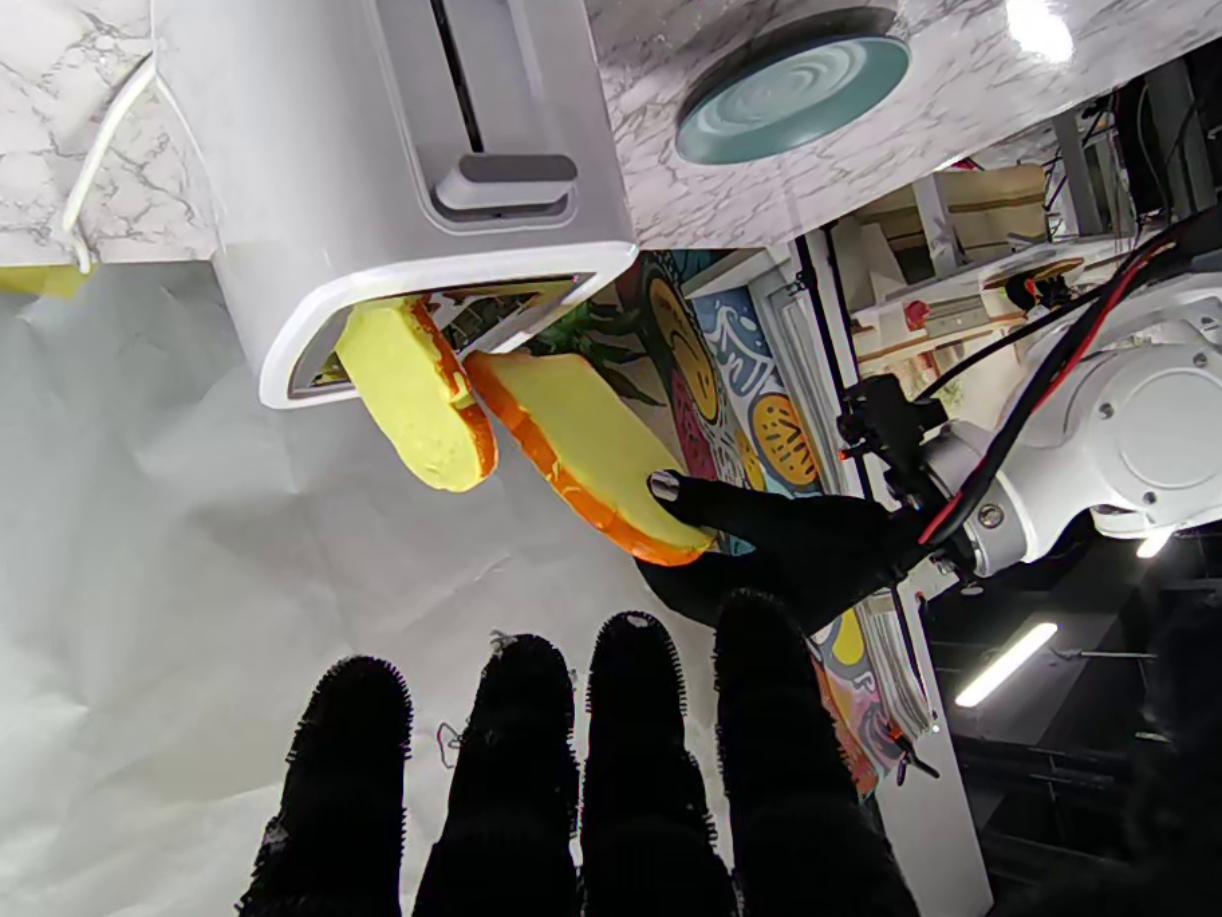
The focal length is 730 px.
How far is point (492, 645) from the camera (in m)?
0.937
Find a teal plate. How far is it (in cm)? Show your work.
Pixel: (792, 79)
Opposite edges: (679, 146), (908, 54)
Size in the image = sqrt((908 - 679)**2 + (146 - 54)**2) = 247 px
Physical size ~ 17.8 cm
Distance = focal length * physical size / size in the image = 730 * 17.8 / 247 = 52.6 cm
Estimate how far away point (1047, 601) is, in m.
4.717
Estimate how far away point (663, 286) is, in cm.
136.6
